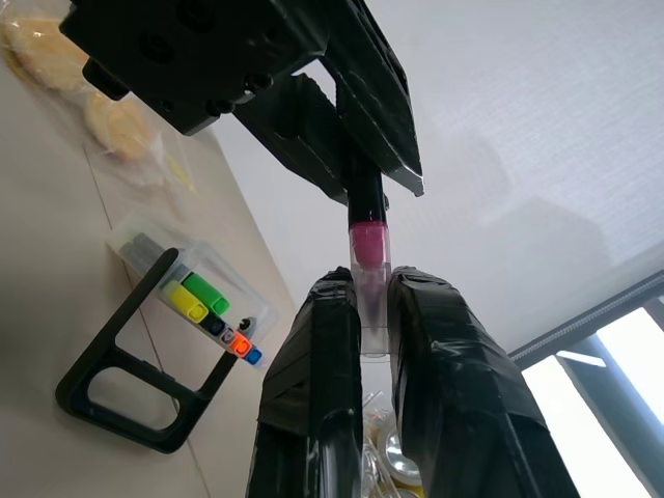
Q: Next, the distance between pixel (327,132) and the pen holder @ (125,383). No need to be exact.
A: 8 in
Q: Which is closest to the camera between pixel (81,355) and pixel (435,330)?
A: Pixel (435,330)
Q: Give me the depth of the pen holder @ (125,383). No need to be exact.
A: 9 in
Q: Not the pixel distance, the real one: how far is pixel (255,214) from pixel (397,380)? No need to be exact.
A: 28 in
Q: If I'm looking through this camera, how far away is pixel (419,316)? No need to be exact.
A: 3 in
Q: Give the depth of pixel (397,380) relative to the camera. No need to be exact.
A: 3 in
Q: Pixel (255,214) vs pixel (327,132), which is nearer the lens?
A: Pixel (327,132)
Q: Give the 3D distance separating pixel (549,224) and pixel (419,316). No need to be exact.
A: 32 in
